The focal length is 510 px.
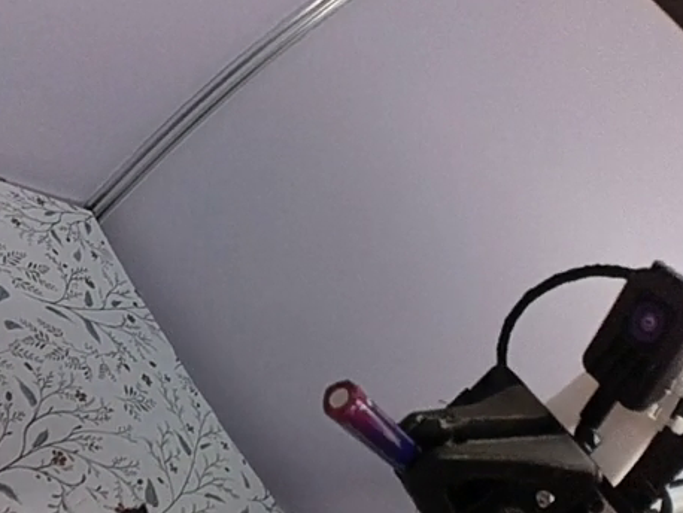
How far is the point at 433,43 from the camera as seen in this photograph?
0.728 meters

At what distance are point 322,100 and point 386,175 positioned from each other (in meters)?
0.157

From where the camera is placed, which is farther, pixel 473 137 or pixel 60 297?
pixel 473 137

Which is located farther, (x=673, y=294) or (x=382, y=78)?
(x=382, y=78)

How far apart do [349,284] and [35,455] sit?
465mm

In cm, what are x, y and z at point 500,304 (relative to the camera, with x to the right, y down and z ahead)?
(21.3, 6.4, 66.0)

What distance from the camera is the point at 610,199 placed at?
646mm

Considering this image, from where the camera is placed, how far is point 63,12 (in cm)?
47.2

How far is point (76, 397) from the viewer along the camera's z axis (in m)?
0.440

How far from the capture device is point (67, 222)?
2.147ft

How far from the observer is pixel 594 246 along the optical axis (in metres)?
0.643

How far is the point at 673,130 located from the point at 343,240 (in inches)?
20.70

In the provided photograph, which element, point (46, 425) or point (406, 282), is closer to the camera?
point (46, 425)

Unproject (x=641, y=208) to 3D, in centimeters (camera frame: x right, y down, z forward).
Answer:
(42.5, -7.2, 63.4)

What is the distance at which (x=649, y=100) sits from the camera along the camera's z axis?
0.649 metres

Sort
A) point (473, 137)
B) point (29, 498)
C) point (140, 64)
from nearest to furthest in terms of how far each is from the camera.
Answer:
point (29, 498)
point (140, 64)
point (473, 137)

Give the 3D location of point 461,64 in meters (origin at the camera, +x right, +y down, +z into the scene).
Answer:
(0.181, -0.287, 0.715)

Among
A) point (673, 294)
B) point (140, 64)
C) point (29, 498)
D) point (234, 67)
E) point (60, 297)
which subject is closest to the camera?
point (673, 294)

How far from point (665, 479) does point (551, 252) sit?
0.473 meters

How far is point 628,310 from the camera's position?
17.5 centimetres

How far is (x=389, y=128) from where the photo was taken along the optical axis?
72.4 cm

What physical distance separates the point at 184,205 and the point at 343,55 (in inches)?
13.50

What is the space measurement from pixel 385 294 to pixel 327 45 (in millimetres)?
402
